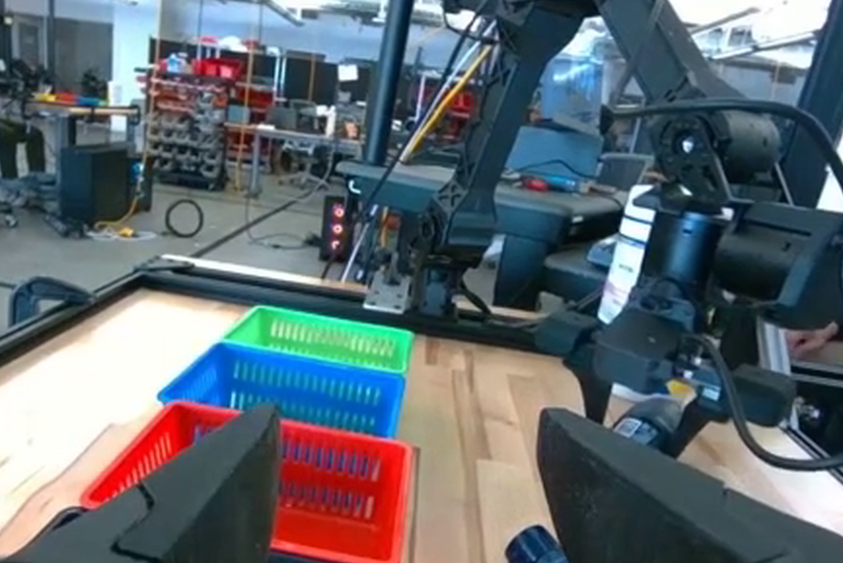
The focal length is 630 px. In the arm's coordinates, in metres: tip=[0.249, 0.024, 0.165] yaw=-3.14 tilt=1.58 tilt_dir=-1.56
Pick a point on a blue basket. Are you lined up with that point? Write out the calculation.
Blue basket: at (329, 394)
Spot straight below the gripper: below the picture
Offset right in the picture ≈ -0.011 m
Offset up in the picture ≈ 0.288 m
Picture right, in the arm's axes = (cos(yaw), sin(yaw)) = (cos(-3.14), sin(-3.14)) = (-1.000, -0.002)
Picture up, in the arm's axes = (-sin(yaw), cos(yaw)) = (0.002, -1.000)
Move = offset right · picture right + offset up · picture up = -0.011 · (-1.000, -0.002) + 0.288 · (0.002, -1.000) = (0.012, -0.288) m
Goal = tip + move = (0.249, 0.024) + (0.012, -0.288) = (0.261, -0.264) m
Length of the move = √(0.012² + (-0.288)²) = 0.288 m
Lined up (within 0.02 m)? 0.288 ≥ 0.02, so no
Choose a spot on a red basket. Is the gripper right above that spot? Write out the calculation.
Red basket: at (341, 511)
Spot straight below the gripper: below the picture
Offset right in the picture ≈ 0.004 m
Offset up in the picture ≈ 0.215 m
Picture right, in the arm's axes = (cos(yaw), sin(yaw)) = (cos(-3.14), sin(-3.14)) = (-1.000, -0.002)
Picture up, in the arm's axes = (-sin(yaw), cos(yaw)) = (0.002, -1.000)
Move = offset right · picture right + offset up · picture up = 0.004 · (-1.000, -0.002) + 0.215 · (0.002, -1.000) = (-0.004, -0.215) m
Goal = tip + move = (0.249, 0.024) + (-0.004, -0.215) = (0.245, -0.191) m
Length of the move = √((-0.004)² + (-0.215)²) = 0.215 m
Lined up (within 0.02 m)? 0.215 ≥ 0.02, so no
